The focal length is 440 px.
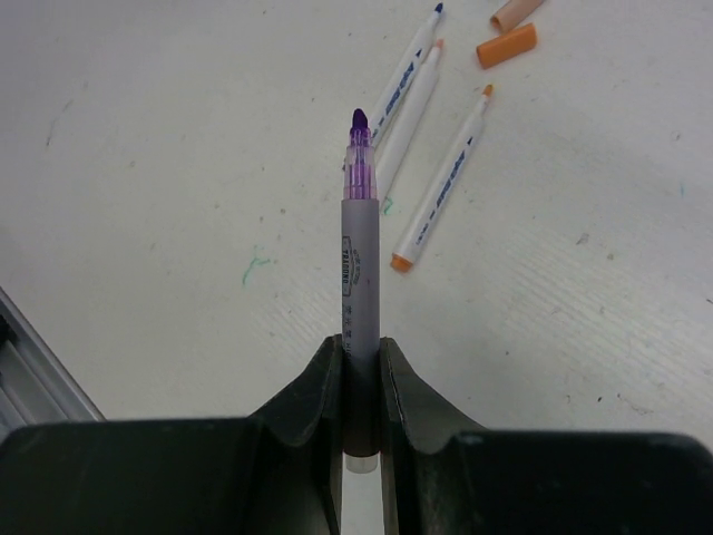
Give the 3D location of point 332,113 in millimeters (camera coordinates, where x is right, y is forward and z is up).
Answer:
(-20, 271, 100)

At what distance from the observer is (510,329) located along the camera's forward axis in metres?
0.222

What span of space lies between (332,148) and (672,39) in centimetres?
18.5

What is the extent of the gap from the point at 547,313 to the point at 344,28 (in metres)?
0.213

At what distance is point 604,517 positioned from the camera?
0.096 ft

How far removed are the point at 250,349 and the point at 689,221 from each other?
242mm

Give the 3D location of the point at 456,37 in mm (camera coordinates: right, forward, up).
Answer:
(53, 251, 137)

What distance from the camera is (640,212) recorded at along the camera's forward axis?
0.688 ft

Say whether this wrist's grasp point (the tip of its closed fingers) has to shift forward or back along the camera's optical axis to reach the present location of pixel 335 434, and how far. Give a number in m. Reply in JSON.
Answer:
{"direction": "back", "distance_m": 0.056}

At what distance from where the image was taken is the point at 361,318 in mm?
121

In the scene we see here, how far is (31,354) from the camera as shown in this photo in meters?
0.325

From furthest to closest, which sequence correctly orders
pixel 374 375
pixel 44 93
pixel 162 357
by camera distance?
1. pixel 44 93
2. pixel 162 357
3. pixel 374 375

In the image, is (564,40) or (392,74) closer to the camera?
(564,40)

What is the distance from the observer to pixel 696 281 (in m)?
0.199

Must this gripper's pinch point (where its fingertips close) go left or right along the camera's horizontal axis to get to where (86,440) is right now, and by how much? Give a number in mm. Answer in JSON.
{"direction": "left", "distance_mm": 20}

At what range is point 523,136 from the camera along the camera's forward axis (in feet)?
0.762

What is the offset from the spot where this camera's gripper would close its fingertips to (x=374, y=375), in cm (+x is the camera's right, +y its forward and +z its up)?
(0.4, -2.5, -1.1)

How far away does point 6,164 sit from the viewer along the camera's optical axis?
36.6 centimetres

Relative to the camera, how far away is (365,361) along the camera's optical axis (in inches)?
4.84

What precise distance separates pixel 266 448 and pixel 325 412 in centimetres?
4.6

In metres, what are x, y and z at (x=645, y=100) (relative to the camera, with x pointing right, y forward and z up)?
(0.140, 0.216, 0.086)

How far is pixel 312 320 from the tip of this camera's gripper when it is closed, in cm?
11.2

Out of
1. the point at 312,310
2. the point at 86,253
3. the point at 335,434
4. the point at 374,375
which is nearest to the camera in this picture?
the point at 335,434

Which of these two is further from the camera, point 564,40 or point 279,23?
point 279,23

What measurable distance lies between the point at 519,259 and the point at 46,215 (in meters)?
0.354

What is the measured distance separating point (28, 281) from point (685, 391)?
17.12 inches

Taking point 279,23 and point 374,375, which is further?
point 279,23
